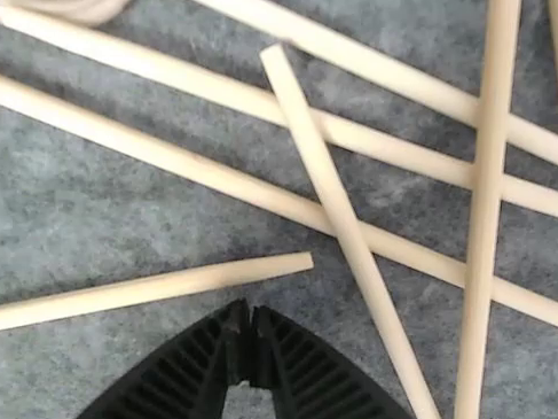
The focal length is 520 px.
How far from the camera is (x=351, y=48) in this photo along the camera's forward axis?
0.354ft

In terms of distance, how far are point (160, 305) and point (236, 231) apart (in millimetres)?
25

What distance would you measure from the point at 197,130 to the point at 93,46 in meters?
0.03

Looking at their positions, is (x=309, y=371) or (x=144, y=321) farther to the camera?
(x=144, y=321)

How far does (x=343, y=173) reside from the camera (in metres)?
0.12

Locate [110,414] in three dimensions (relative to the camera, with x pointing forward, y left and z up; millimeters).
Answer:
(84, 27, -33)

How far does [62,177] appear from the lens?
11.1 centimetres

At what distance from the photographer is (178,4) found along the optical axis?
0.11 m

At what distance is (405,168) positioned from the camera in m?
0.12

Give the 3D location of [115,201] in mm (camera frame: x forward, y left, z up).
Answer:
(113, 36, 2)

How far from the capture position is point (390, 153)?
0.11 m

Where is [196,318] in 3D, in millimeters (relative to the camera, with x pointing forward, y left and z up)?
(121, 19, -25)

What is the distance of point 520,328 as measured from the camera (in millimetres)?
130

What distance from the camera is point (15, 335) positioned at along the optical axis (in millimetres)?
118

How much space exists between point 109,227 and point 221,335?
0.04 meters

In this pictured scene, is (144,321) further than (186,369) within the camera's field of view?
Yes

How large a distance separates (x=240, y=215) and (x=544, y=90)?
0.240 ft

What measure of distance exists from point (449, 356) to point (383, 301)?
26mm

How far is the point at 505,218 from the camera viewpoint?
12.3 centimetres
